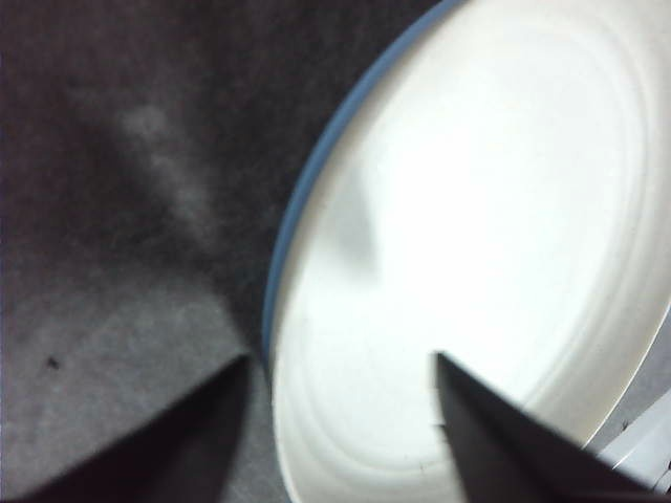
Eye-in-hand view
finger alignment to the white plate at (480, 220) (mm; count right and down as positive) = [47, -23]
TCP to the white plate along tool axis (mm) = 54
